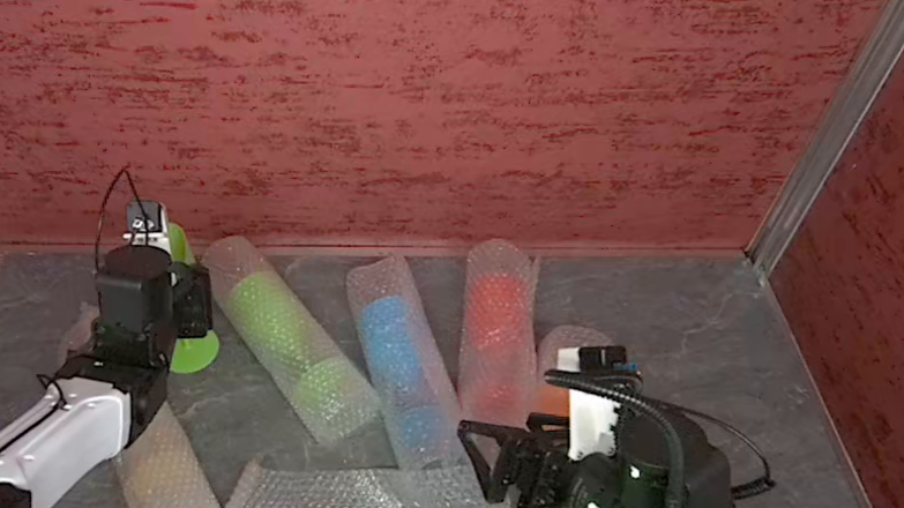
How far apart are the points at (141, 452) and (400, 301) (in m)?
0.368
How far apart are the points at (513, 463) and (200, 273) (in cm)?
37.7
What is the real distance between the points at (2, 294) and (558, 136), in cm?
79.9
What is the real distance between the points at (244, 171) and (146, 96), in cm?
16.5
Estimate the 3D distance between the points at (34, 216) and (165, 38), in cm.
37.6
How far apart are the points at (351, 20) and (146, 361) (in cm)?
48.7
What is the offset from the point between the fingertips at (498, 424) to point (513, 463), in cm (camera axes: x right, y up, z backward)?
-0.8, -2.1, 9.6
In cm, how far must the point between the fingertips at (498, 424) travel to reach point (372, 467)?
25.9
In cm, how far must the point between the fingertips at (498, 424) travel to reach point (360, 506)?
26.1
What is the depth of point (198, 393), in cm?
107.8
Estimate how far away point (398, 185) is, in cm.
116.1
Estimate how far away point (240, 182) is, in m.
1.164
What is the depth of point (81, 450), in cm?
61.7
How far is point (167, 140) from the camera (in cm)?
110.6
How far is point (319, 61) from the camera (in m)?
1.003
